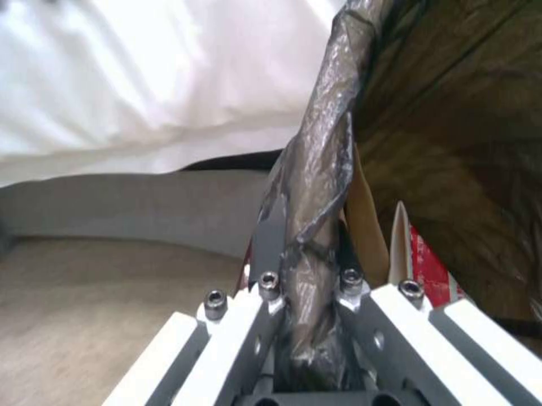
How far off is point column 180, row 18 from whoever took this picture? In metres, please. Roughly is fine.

Close to 0.29 metres.

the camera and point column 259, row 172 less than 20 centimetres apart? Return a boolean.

False

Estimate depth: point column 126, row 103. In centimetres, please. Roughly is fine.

The camera is 33 centimetres from point column 126, row 103.

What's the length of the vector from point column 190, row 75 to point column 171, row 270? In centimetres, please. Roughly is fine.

They're about 34 centimetres apart.

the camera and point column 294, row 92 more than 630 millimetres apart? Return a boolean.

False

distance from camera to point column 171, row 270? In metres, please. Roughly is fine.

0.56 metres, roughly.

